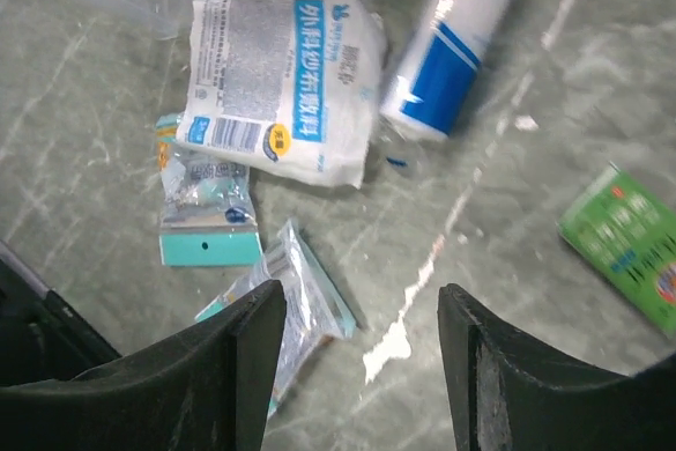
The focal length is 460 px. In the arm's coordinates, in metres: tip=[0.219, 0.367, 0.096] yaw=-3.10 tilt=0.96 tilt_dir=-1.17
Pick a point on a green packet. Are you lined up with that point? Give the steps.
Green packet: pixel (659, 261)
Spot straight below the gripper: (446, 270)
Error right in the image: about 0.087 m
Error up in the image: about 0.007 m
Image right, in the arm's axes = (cos(yaw), sin(yaw)) = (cos(-3.10), sin(-3.10)) = (-0.999, -0.042)
Image up, in the arm's axes = (-sin(yaw), cos(yaw)) = (0.042, -0.999)
Move = error right * image right + error up * image up = 0.087 * (-0.999, -0.042) + 0.007 * (0.042, -0.999) = (-0.087, -0.011) m
Goal = tip + move = (0.219, 0.367) + (-0.087, -0.011) = (0.132, 0.356) m
Distance to move = sqrt((-0.087)^2 + (-0.011)^2) = 0.088 m
Lined up (within 0.02 m)? 0.088 >= 0.02, so no
